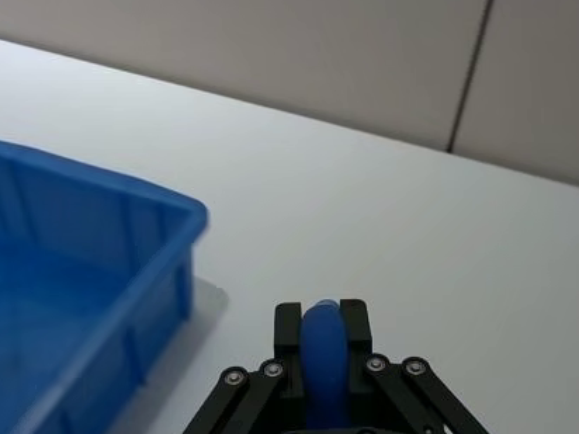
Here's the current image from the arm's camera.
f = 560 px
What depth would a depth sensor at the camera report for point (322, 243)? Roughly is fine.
Roughly 39cm from the viewpoint.
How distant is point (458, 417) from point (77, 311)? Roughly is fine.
About 26cm apart.
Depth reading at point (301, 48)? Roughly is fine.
Its depth is about 50cm.
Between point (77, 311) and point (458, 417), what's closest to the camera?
That's point (458, 417).
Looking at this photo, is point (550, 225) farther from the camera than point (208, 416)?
yes
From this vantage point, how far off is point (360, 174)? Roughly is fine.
Close to 46cm.
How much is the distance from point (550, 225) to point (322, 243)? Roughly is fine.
About 18cm, straight-line.
